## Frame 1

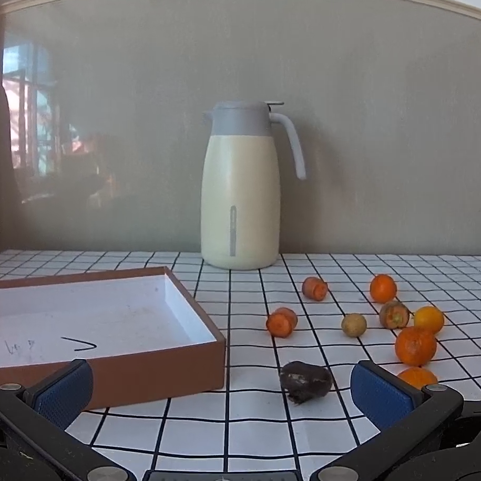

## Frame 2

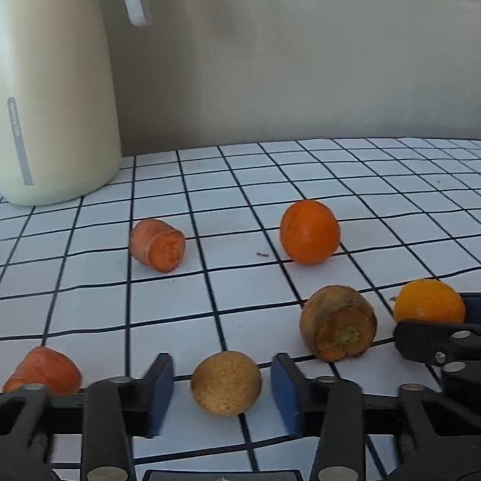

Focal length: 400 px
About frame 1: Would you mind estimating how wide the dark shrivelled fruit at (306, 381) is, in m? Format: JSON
{"answer_m": 0.042}

